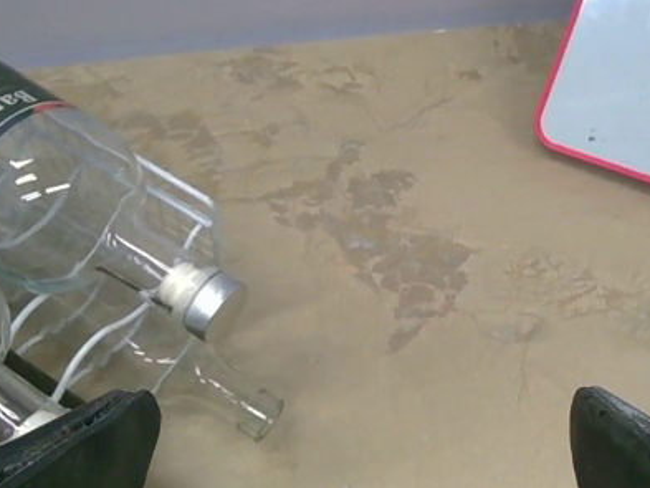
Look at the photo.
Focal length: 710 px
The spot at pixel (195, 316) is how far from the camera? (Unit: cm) Around 33.5 centimeters
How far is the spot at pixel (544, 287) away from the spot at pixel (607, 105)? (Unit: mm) Around 173 millimeters
